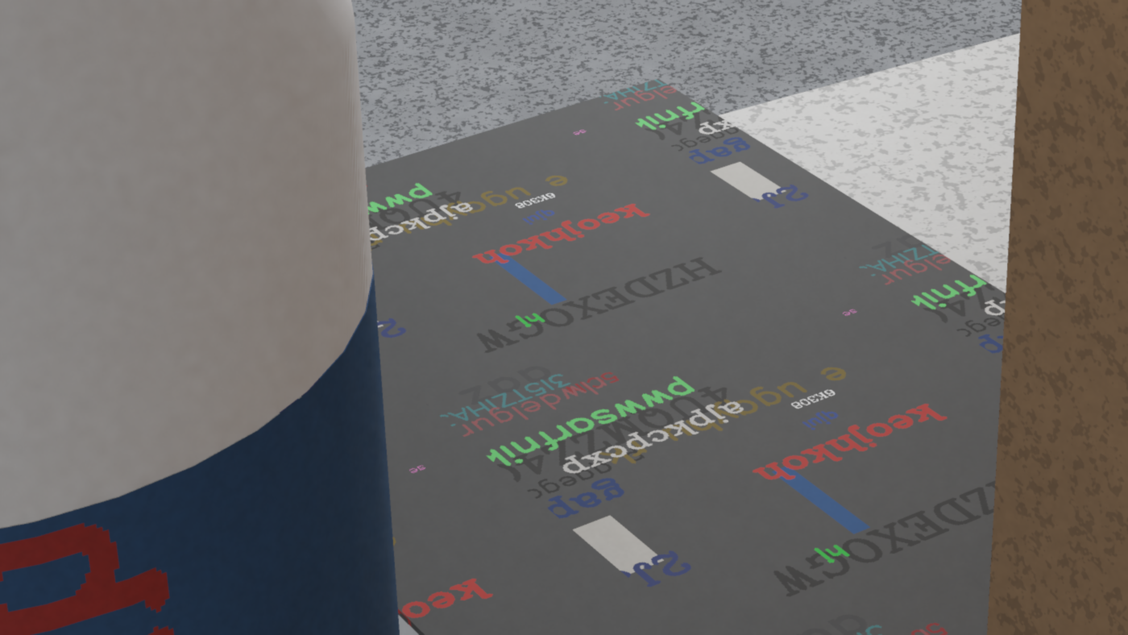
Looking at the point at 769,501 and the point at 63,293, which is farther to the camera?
the point at 769,501

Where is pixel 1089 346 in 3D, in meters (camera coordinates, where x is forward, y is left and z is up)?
(0.265, -0.048, -0.003)

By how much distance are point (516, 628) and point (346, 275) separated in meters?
0.174

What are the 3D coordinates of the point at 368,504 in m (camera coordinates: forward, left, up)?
(0.220, 0.015, -0.014)

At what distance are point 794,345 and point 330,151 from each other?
0.794ft

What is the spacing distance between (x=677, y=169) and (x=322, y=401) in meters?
0.287

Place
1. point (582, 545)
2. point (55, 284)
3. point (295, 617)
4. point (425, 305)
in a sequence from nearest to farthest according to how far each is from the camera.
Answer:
point (55, 284)
point (295, 617)
point (582, 545)
point (425, 305)

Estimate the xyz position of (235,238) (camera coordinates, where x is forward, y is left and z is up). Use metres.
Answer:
(0.193, 0.022, 0.005)

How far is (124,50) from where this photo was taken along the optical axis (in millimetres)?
185

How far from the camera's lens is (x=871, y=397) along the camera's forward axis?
1.392 feet

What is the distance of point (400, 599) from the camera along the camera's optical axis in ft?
1.258

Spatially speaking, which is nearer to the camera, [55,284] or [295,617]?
[55,284]

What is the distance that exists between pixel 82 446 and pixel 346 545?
1.21 inches

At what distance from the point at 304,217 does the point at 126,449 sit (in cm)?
2.1

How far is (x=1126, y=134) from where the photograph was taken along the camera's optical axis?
25.2 cm

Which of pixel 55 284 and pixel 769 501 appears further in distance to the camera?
pixel 769 501

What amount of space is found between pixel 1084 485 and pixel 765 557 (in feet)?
0.397

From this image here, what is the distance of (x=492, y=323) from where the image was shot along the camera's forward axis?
446mm

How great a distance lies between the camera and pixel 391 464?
0.412m

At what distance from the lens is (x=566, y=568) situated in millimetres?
389

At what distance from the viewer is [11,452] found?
18.9 cm

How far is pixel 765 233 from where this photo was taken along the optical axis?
46.9 cm

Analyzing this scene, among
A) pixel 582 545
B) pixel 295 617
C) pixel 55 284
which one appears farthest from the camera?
pixel 582 545
